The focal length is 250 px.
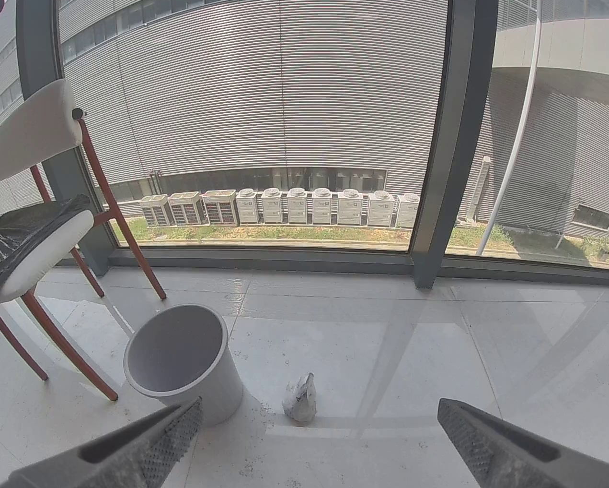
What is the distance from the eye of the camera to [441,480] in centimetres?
34.8

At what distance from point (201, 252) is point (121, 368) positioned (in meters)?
0.55

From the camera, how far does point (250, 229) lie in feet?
3.32

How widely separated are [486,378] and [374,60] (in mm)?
996

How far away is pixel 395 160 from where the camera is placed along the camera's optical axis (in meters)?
0.81

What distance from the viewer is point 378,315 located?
0.78 meters

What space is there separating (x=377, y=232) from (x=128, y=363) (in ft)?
2.95

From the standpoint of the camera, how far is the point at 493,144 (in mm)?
705

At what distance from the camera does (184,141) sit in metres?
0.84

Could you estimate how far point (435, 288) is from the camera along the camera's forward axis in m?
0.87

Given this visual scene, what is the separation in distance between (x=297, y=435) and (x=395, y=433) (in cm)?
23.9

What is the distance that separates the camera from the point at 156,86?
0.74m

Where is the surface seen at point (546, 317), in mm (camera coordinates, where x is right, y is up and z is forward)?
(960, -256, 690)

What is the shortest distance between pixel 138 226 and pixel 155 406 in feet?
2.69

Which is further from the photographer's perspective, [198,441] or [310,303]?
[310,303]

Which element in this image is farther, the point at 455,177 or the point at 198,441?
the point at 455,177

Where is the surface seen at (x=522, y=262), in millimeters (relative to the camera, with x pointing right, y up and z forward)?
(1017, -50, 916)

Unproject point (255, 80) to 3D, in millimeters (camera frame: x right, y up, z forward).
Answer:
(-157, 516, 724)

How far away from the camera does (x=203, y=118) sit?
2.620 feet

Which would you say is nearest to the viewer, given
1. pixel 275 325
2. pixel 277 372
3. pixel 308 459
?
pixel 308 459

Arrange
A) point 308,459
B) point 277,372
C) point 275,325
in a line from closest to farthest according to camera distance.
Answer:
point 308,459
point 277,372
point 275,325

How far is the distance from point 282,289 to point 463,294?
69.7 centimetres

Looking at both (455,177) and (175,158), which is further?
(175,158)
